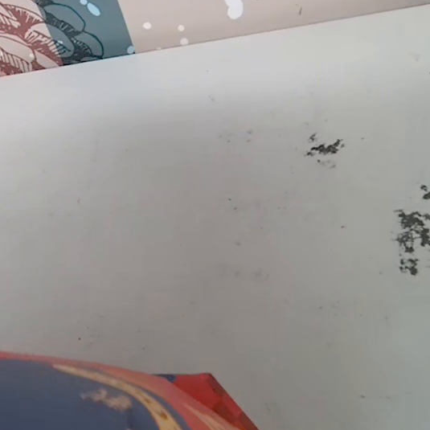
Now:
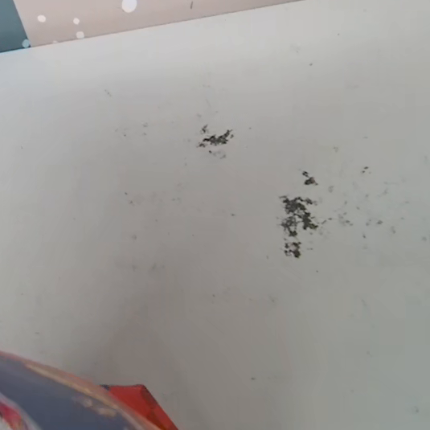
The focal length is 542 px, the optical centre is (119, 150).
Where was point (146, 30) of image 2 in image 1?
[252, 37]
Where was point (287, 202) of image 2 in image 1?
[403, 217]
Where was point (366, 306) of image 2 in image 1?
out of view
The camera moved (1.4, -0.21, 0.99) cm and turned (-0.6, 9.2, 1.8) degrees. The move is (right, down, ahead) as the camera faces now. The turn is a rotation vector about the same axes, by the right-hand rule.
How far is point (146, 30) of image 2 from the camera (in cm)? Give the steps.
Match in image 1: (252, 37)
Lens distortion: small, but non-square pixels can throw off triangulation
Estimated depth ≈ 53.8 cm
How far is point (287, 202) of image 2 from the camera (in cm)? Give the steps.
Match in image 1: (403, 217)
Lens distortion: small
Corrected for the turn = (403, 217) rotated by (0.6, -9.2, -1.8) degrees = (301, 200)
Disparity in x = 301 − 287 = 14 px
Pixels from centre = 301 − 119 = 182 px
Depth = (focal length × move right − pixels from centre × move ahead) / disparity = (542 × 1.4 − 182 × 0.99) / 14 = (758.8 − 180.18) / 14 = 578.62 / 14 = 41.3 cm
